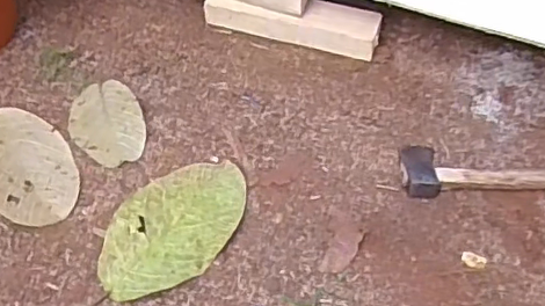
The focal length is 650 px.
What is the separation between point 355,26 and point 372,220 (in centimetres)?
27.7

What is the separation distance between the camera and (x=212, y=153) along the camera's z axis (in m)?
0.745

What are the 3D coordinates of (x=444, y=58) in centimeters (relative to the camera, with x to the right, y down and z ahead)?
(22.4, -12.3, 84.7)

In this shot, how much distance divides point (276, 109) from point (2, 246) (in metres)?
0.344

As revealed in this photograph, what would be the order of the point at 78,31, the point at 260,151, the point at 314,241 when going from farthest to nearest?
the point at 78,31 > the point at 260,151 > the point at 314,241

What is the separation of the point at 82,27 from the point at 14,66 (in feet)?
0.356

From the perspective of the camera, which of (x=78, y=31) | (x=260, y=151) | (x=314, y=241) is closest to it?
(x=314, y=241)

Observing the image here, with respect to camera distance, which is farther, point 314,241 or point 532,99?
point 532,99

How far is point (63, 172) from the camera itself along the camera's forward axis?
71.9 centimetres

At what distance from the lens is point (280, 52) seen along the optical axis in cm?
85.2

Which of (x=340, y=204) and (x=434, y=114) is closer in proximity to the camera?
(x=340, y=204)

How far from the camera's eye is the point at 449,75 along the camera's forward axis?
0.828 meters

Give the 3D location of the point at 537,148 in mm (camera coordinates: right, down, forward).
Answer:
(304, -5, 744)

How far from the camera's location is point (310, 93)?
810 mm

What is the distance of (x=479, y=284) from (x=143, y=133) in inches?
15.98

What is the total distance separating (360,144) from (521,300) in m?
0.245

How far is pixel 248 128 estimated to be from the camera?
770 millimetres

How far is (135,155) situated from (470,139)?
1.283 ft

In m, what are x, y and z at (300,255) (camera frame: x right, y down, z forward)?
(0.029, 0.105, 0.656)

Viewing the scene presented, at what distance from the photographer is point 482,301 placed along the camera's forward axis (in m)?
0.618

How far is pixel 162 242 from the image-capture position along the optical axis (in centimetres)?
65.4

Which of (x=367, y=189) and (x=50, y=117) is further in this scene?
(x=50, y=117)

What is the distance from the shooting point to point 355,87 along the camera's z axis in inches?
32.22
